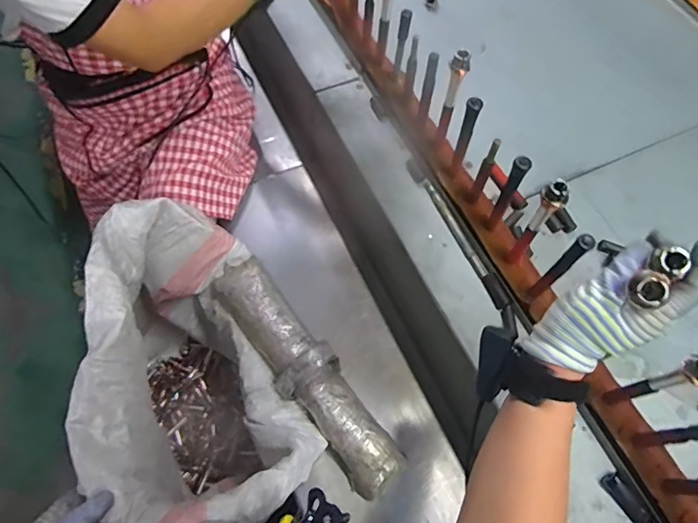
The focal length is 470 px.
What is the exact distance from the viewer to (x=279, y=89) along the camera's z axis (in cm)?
104.9

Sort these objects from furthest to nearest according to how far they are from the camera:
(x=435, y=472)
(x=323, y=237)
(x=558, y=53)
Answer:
(x=558, y=53), (x=323, y=237), (x=435, y=472)

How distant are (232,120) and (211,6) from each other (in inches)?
11.24

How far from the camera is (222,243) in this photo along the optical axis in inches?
31.69

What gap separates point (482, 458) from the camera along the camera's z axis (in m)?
0.428

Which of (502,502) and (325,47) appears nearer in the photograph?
(502,502)

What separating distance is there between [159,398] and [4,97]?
54.34 inches

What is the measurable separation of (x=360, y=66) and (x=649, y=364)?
0.652m

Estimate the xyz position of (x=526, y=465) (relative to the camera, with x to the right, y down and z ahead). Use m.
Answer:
(0.151, 0.174, 0.399)

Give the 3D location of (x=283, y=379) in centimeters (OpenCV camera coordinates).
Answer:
(-10.0, 18.1, 71.8)

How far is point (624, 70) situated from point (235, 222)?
35.18 inches

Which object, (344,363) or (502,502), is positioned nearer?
(502,502)

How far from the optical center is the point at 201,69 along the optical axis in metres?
0.822

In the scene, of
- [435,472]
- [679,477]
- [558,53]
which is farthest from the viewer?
[558,53]

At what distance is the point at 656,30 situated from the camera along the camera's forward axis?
981 mm

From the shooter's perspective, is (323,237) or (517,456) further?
(323,237)

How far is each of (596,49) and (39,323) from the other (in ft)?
6.156

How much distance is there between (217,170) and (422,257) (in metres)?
0.429

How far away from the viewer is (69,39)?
0.574 meters

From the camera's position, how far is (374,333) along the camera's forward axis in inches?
32.54

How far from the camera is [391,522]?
2.356ft

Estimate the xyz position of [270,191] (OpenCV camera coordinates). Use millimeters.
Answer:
(-157, -142, 939)

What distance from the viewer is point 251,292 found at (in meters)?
0.784
